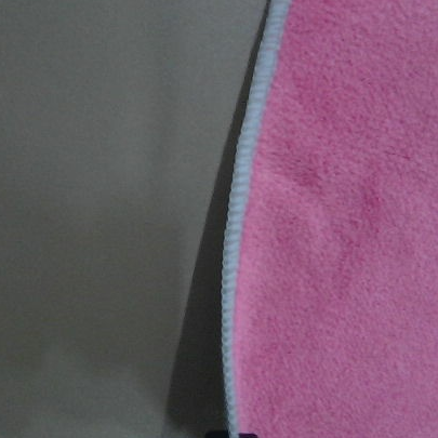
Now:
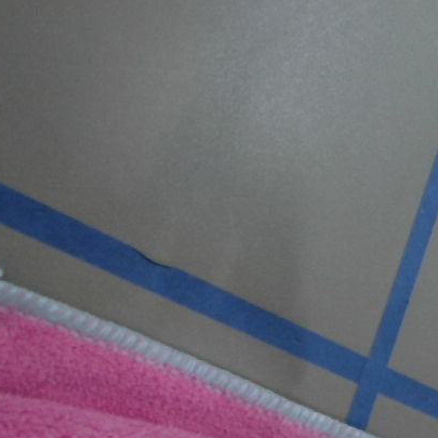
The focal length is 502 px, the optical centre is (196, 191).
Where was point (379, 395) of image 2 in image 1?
out of view
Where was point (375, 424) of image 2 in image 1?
out of view
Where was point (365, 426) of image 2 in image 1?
out of view
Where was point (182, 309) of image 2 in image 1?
out of view
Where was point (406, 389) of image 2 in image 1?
out of view
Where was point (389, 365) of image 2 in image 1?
out of view
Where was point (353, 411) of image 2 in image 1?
out of view
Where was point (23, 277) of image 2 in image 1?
out of view
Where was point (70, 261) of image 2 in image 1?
out of view
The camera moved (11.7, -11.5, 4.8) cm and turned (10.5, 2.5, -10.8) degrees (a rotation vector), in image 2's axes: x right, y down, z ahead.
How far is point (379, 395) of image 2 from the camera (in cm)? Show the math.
Match in image 1: out of view, so can't triangulate
Estimated depth ≈ 18.8 cm
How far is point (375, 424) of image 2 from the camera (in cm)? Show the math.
Match in image 1: out of view, so can't triangulate
Estimated depth ≈ 18.7 cm
